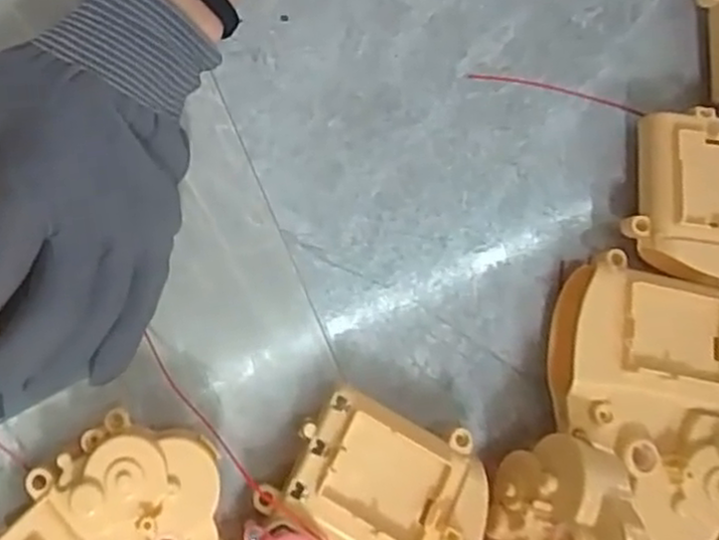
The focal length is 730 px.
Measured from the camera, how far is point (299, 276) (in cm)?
31.0

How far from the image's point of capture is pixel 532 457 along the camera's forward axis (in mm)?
290

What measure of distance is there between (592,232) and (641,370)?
0.214 ft

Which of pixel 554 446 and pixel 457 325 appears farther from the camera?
pixel 457 325

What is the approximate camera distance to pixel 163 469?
0.260 m

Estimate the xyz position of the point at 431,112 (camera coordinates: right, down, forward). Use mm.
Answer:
(31, -72, 326)

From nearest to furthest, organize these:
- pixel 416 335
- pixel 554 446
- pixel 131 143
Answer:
pixel 131 143
pixel 554 446
pixel 416 335

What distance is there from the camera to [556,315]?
321mm

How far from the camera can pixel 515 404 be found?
325 mm

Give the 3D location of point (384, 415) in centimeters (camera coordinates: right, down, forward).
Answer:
(0.7, 5.1, 28.6)

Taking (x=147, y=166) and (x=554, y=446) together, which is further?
(x=554, y=446)

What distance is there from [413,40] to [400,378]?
0.487 ft

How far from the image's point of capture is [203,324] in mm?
301

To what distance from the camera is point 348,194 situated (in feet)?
1.033

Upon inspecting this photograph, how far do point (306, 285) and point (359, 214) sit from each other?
3.8 cm

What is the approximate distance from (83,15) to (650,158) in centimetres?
23.7

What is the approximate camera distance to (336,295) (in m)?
0.311

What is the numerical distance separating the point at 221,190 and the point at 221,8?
0.253 ft

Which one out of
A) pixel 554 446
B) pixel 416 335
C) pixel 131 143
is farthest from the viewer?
pixel 416 335

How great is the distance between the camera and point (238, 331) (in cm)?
30.4

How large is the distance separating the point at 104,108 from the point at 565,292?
200 millimetres

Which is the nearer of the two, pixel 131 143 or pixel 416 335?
pixel 131 143

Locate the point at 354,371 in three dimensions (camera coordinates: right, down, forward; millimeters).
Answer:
(-4, 39, 312)
